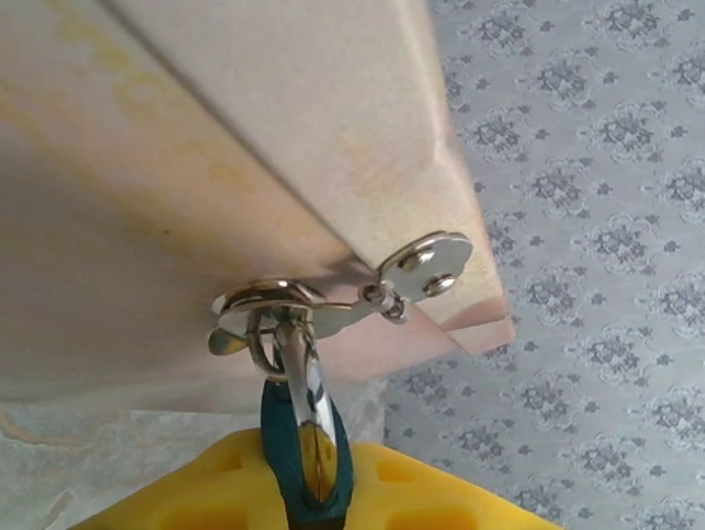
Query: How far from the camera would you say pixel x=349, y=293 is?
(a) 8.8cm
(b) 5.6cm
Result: (a)
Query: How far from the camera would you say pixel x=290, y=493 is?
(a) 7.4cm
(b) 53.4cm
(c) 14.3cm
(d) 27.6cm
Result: (a)
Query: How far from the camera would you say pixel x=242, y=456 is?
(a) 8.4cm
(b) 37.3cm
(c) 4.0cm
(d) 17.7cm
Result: (a)
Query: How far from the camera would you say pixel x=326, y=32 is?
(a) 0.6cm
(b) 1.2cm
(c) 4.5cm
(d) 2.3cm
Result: (c)
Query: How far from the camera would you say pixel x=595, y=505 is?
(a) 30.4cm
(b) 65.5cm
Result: (b)
